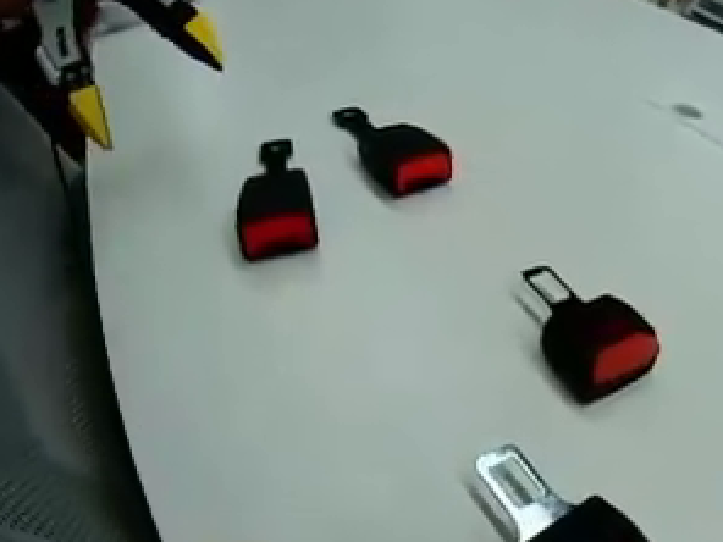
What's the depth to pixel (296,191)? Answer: About 0.351m.
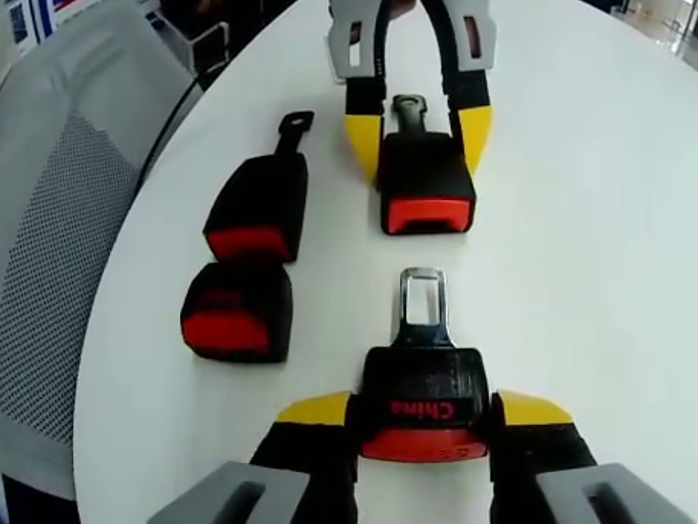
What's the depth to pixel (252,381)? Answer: About 0.150m.
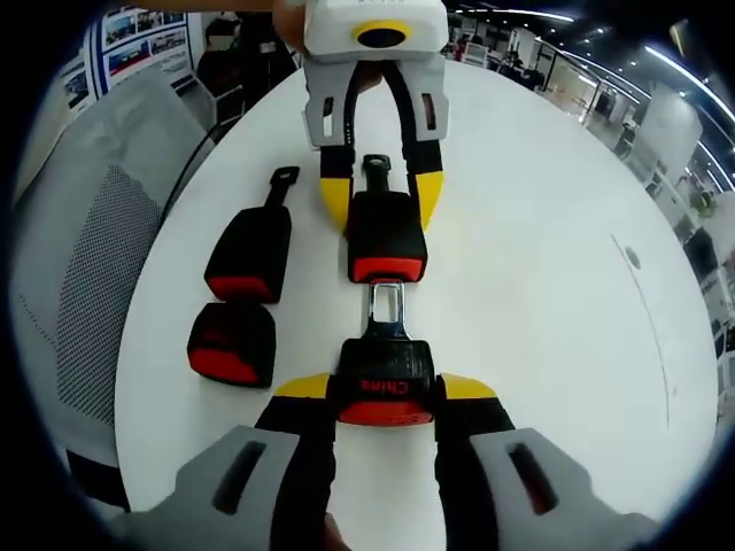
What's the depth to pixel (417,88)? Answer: About 0.124m.
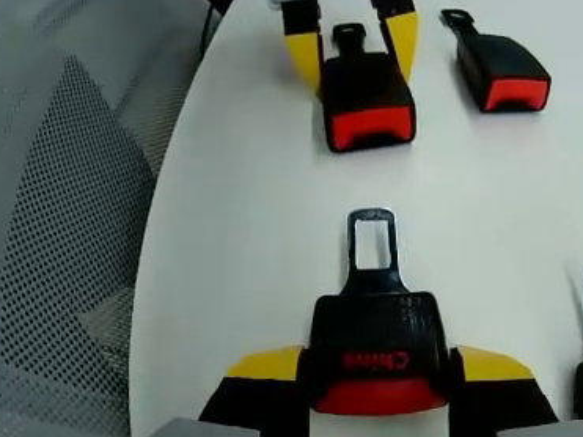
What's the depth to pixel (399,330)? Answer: About 0.112m.
